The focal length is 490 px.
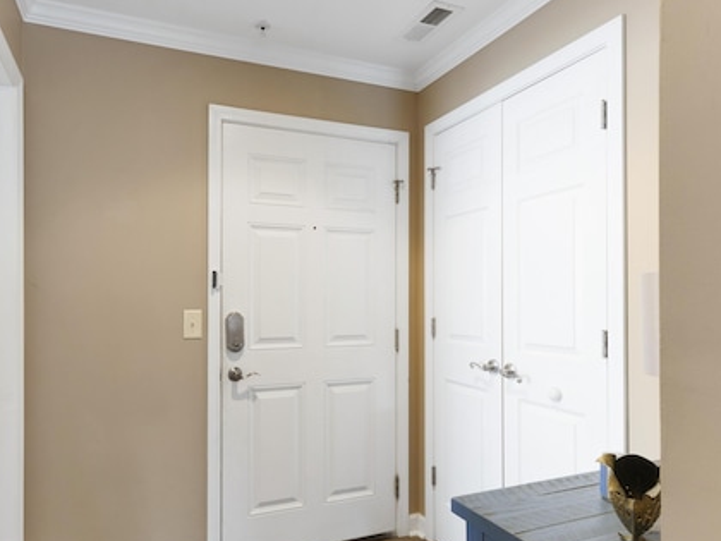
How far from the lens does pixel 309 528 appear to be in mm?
2284

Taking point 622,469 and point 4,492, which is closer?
point 622,469

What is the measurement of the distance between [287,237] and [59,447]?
131cm

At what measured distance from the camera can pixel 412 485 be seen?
2.58 meters

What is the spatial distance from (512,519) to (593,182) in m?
1.17

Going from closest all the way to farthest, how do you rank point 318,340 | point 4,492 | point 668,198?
point 668,198 → point 4,492 → point 318,340

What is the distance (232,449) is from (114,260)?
38.4 inches

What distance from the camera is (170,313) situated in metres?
2.04

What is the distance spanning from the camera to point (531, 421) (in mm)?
1990

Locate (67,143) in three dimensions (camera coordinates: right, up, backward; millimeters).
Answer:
(-1179, 511, -1884)

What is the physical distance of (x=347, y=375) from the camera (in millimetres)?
2425

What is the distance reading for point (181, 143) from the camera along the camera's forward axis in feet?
6.90

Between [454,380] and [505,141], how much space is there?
1090 mm

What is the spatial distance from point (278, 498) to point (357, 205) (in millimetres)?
1463

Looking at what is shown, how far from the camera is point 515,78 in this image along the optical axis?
2104 millimetres

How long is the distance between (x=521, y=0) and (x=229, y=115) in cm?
126

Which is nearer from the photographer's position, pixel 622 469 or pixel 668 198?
pixel 668 198

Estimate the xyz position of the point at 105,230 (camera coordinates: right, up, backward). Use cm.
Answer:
(-105, 16, -193)

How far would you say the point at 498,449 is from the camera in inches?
83.9

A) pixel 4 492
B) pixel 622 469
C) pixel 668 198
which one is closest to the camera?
pixel 668 198

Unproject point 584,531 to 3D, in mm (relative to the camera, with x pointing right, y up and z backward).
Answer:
(452, -536, -1043)

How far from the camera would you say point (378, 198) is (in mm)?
2559

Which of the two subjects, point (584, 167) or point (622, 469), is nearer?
point (622, 469)
